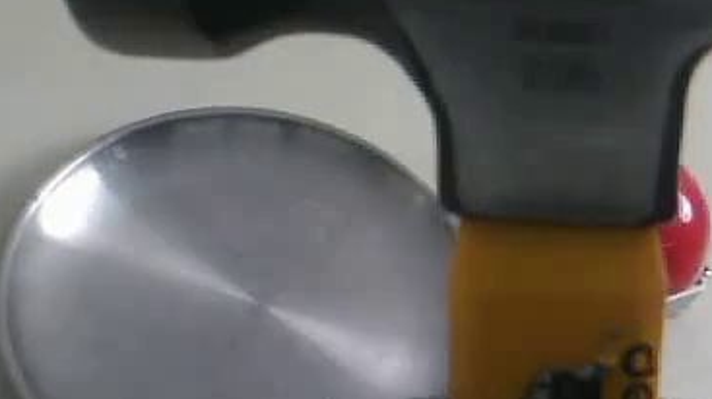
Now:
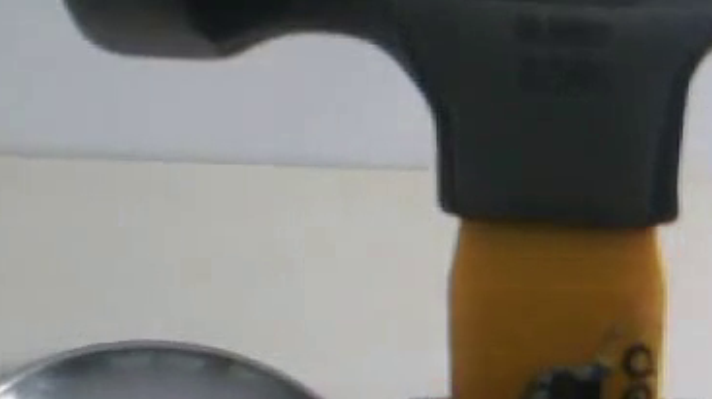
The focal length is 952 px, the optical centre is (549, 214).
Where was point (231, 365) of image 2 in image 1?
[300, 128]
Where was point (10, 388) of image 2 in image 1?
[89, 158]
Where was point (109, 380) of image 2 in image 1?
[182, 147]
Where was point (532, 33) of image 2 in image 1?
moved
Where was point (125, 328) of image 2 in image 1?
[192, 96]
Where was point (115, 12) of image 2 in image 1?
on the gripper
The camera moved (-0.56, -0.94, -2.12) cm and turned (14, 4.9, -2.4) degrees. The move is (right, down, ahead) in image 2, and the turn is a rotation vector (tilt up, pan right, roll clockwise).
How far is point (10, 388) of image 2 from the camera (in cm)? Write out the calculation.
Match in image 1: (89, 158)
Lens distortion: too large to triangulate
Depth ≈ 42.7 cm
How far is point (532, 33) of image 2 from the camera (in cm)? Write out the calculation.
Match in image 1: it moved, so can't triangulate
Depth ≈ 8.7 cm
